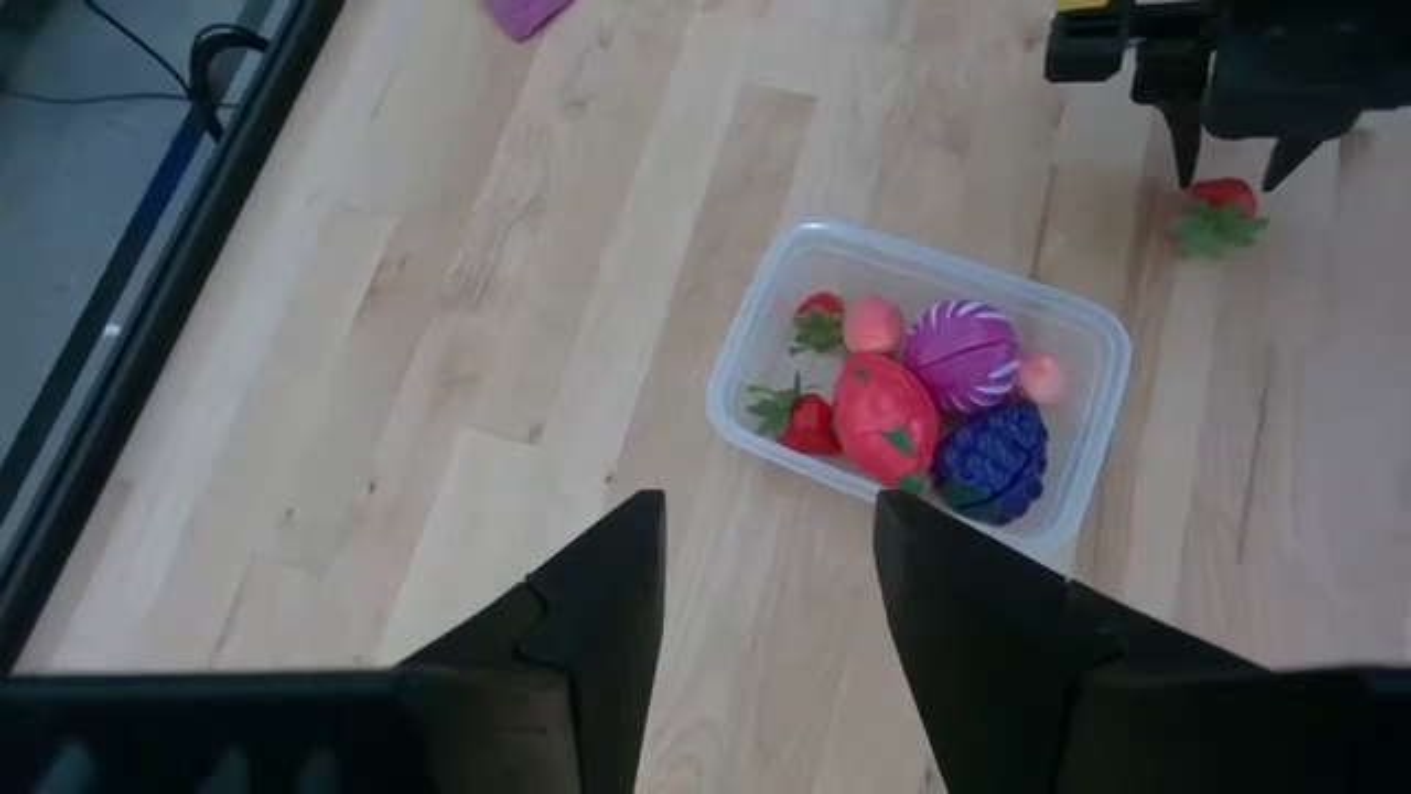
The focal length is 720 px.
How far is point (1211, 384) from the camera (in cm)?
35.6
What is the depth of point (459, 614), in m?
0.375
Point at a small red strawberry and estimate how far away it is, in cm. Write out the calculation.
Pixel: (821, 309)
Edge pixels: (815, 349), (820, 292)
Apparent size = sqrt((820 - 815)**2 + (349 - 292)**2) = 57 px
Actual size ~ 3.0 cm
Distance = focal length * actual size / apparent size = 720 * 3.0 / 57 = 37.9 cm
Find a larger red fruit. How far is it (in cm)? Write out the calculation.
Pixel: (885, 411)
Edge pixels: (869, 474), (901, 366)
Apparent size = sqrt((901 - 869)**2 + (474 - 366)**2) = 113 px
Actual size ~ 5.2 cm
Distance = focal length * actual size / apparent size = 720 * 5.2 / 113 = 33.1 cm
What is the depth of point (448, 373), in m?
0.412
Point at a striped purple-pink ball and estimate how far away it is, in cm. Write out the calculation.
Pixel: (962, 342)
Edge pixels: (905, 356), (1017, 356)
Apparent size = 1017 - 905 = 112 px
Actual size ~ 5.0 cm
Distance = focal length * actual size / apparent size = 720 * 5.0 / 112 = 32.1 cm
